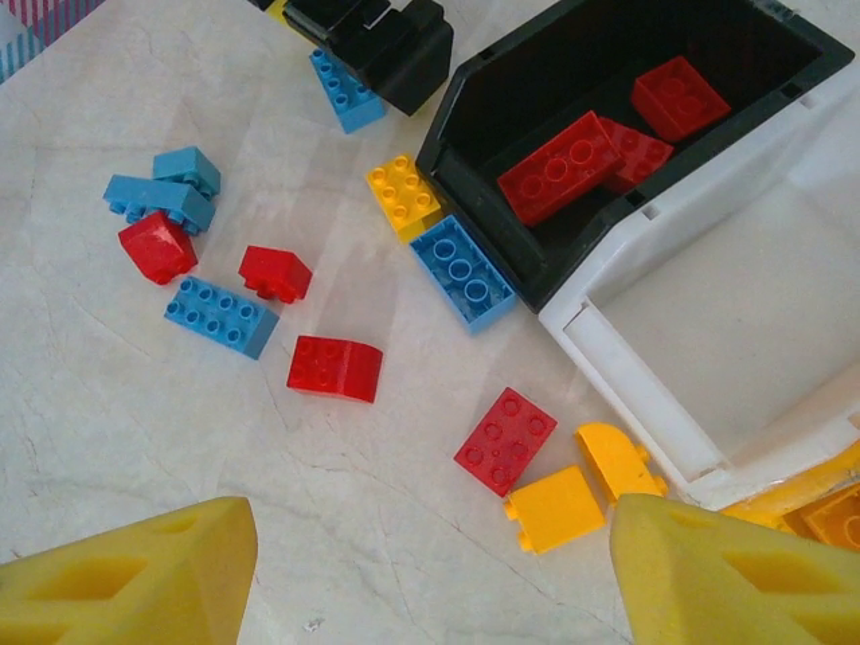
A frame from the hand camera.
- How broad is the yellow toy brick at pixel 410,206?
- ~31 mm
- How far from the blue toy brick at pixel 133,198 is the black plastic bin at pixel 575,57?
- ~295 mm
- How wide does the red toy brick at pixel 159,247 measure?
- ~37 mm
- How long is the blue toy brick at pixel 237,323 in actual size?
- ~66 mm
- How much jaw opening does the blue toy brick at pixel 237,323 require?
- ~29 mm
